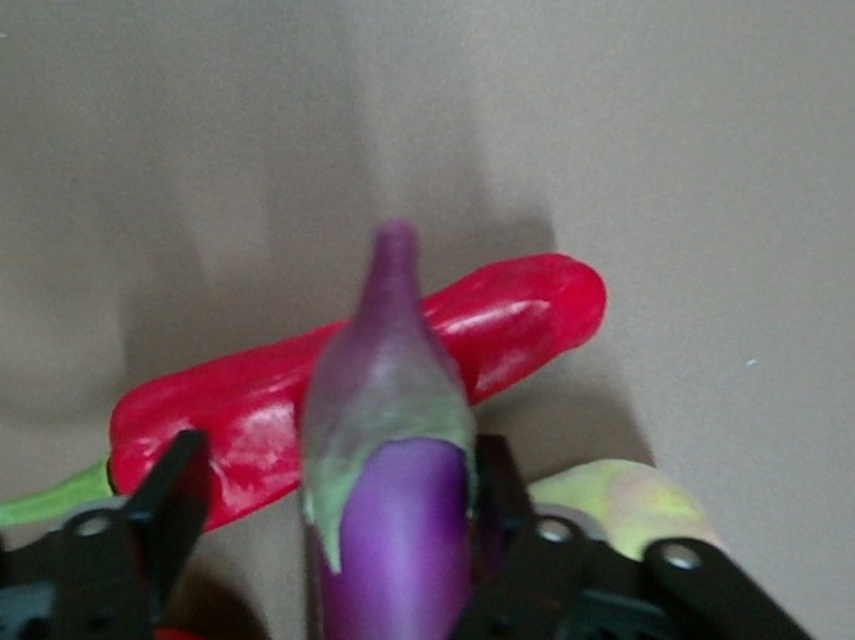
1. Do your fingertips sit right of the pepper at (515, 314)?
[A] Yes
[B] No
[B] No
2. With a reach of 3 centimeters from the fingertips, would the gripper be unable to touch the purple eggplant without moving the arm?
[A] No
[B] Yes
[B] Yes
